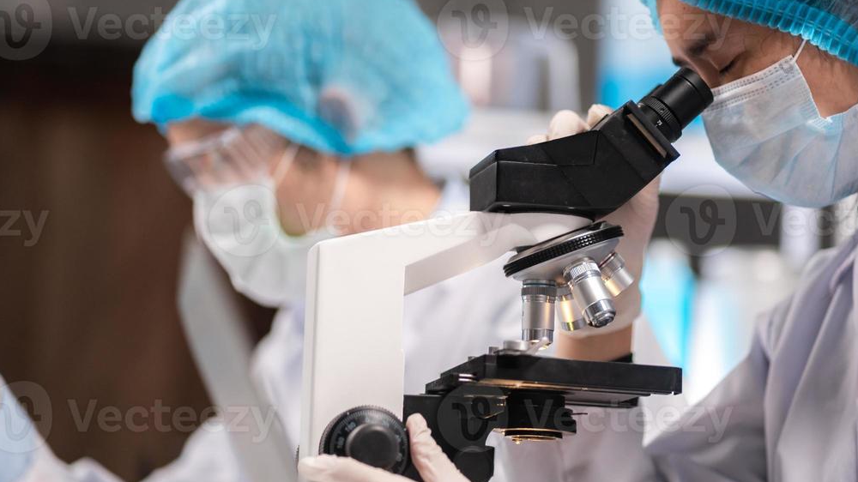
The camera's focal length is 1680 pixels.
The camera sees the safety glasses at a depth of 140.5 cm.
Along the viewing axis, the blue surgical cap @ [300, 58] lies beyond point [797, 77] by 33.4 cm.
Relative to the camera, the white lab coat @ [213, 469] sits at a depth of 152.0 cm.
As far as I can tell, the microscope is 100.2 cm from the camera.
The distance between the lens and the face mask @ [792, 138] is 107.8 cm.
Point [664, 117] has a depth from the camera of 101.9 cm.
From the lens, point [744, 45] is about 108.6 cm away.
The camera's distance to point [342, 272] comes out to 99.5 cm.
